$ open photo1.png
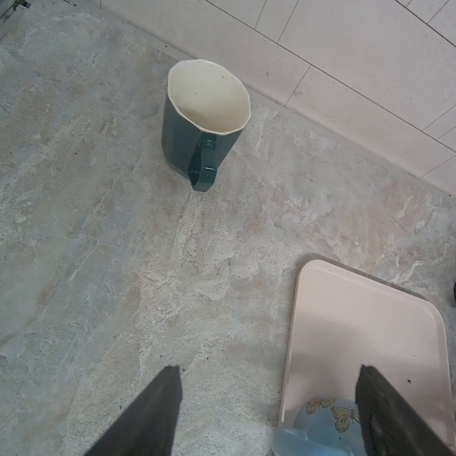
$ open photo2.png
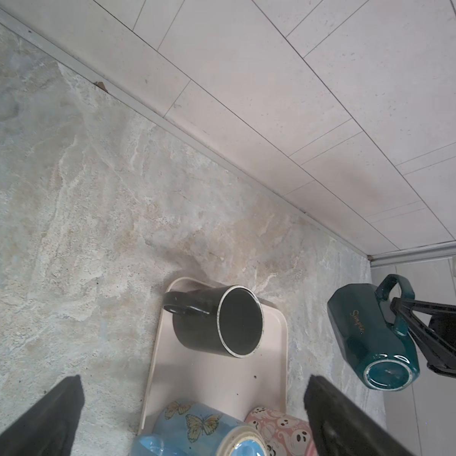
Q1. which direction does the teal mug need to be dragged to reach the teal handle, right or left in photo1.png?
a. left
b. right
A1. b. right

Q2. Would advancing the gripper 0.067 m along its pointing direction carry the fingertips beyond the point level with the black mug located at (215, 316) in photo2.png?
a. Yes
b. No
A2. b. No

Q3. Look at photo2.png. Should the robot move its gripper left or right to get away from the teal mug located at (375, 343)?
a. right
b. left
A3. b. left

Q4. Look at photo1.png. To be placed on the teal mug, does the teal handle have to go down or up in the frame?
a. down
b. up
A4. b. up

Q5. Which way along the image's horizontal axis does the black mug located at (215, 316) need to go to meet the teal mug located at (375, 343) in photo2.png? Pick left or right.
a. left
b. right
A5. b. right

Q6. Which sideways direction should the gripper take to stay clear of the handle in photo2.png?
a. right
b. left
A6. a. right

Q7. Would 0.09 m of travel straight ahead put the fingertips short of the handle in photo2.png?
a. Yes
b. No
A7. a. Yes

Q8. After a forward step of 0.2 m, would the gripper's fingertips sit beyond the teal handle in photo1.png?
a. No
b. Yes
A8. b. Yes

